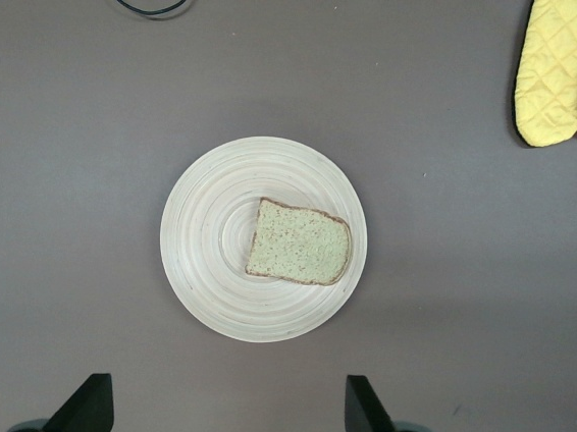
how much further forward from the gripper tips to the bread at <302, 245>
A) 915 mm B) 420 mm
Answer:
B
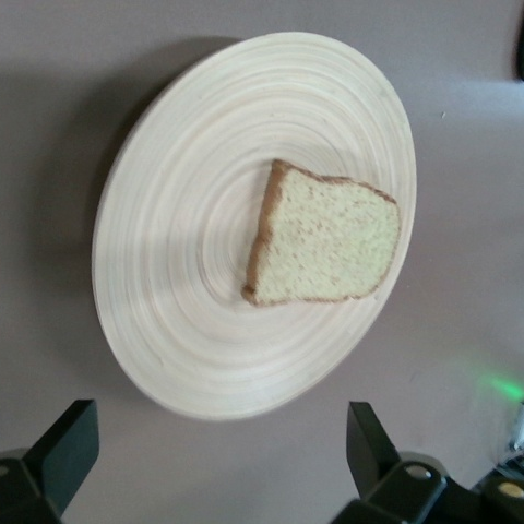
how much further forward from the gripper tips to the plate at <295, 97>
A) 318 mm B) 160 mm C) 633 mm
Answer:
B
